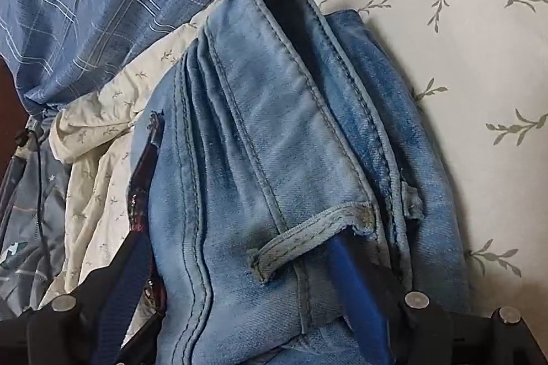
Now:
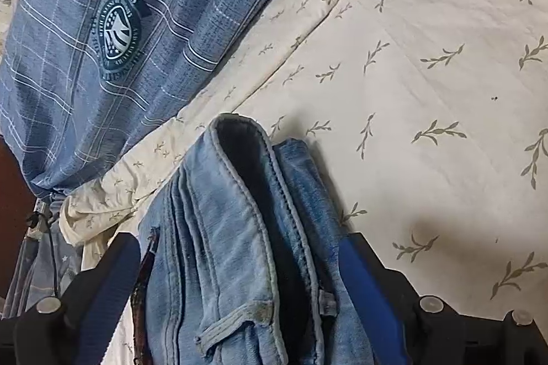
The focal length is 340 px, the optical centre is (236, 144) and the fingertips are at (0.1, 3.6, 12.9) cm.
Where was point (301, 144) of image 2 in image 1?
[356, 15]
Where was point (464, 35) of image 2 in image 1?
out of view
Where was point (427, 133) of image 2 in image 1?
out of view
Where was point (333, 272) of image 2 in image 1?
[414, 159]
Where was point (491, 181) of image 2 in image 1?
out of view
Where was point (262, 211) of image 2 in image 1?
[317, 83]
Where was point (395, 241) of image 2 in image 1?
[490, 121]
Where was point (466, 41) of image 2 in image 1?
out of view
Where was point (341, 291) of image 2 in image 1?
[428, 184]
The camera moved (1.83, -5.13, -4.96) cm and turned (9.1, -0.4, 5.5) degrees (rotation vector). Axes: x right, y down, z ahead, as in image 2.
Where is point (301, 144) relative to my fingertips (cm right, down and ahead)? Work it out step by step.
In image 1: (356, 15)
Lens distortion: too large to triangulate
Depth: about 23.3 cm
Right of the camera = (x - centre x) * depth / focal length = (301 - 236) * 23.3 / 340 = 4.5 cm
Down from the camera = (y - centre y) * depth / focal length = (144 - 144) * 23.3 / 340 = 0.0 cm
From the fingertips = (right, down, depth) - fingertips = (4.5, 0.0, 23.3) - (0.1, 3.6, 12.9) = (4.4, -3.6, 10.4) cm
Between the fingers? no
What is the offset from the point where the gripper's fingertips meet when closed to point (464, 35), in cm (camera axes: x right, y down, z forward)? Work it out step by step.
In image 1: out of view, so can't triangulate
Depth: about 15.4 cm
Right of the camera: about 13.0 cm
Down from the camera: about -6.2 cm
From the fingertips = (right, down, depth) - fingertips = (13.0, -6.2, 15.4) - (0.1, 3.6, 12.9) = (12.9, -9.8, 2.5) cm
Between the fingers? no
